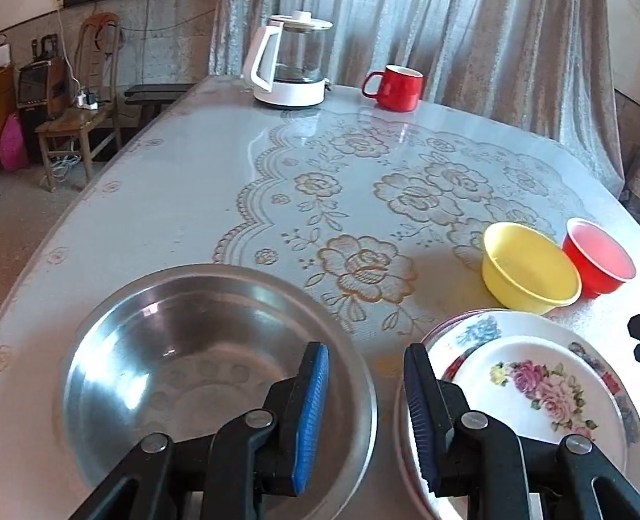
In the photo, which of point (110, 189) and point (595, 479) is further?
point (110, 189)

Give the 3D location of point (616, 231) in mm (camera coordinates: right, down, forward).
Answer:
(539, -54, 468)

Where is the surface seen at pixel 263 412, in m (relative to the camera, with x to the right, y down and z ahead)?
(-0.015, 0.038, 0.081)

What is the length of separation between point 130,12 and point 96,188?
6.336 ft

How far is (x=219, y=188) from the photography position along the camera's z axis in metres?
0.385

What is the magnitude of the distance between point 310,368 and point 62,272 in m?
0.293

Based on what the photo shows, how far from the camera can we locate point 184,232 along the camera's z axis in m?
0.325

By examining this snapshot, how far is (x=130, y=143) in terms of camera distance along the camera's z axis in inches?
17.82

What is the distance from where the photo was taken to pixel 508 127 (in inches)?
30.26

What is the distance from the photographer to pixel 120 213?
0.334 metres

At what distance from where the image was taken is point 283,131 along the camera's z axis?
1.702 ft

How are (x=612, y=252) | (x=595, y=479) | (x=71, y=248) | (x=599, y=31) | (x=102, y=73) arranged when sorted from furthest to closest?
(x=102, y=73) > (x=599, y=31) > (x=612, y=252) > (x=71, y=248) > (x=595, y=479)

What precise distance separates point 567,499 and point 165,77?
2273 millimetres

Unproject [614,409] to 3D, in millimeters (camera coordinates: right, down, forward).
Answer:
(219, 117, 176)

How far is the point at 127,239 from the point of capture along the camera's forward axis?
1.009 feet

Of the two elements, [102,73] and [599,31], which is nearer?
[599,31]

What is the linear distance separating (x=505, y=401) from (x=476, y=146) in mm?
542

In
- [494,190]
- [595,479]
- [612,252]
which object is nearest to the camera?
[595,479]

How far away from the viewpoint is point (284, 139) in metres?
0.498

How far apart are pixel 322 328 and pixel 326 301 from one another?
82 millimetres

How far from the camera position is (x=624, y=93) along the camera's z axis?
1.546 m

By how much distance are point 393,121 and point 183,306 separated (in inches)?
21.72

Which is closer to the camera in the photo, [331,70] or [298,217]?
[298,217]
